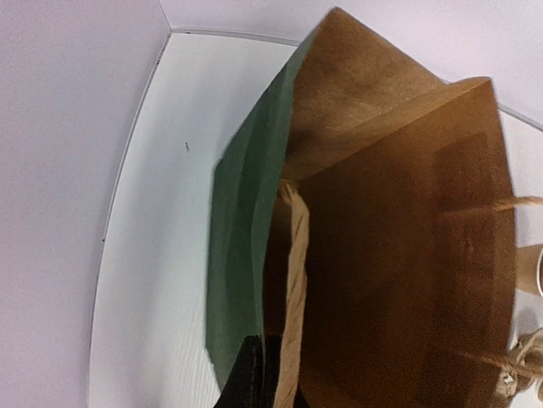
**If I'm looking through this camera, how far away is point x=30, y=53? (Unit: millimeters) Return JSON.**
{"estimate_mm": 184}

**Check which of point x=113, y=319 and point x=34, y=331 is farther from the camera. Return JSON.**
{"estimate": "point x=113, y=319"}

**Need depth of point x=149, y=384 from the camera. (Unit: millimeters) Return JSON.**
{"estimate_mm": 333}

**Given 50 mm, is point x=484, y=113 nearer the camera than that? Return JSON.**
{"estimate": false}

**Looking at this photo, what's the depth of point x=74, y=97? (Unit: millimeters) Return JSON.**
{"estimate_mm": 265}

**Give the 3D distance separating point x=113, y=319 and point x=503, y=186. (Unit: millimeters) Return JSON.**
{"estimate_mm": 446}

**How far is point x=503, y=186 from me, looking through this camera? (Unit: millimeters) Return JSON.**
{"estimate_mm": 107}

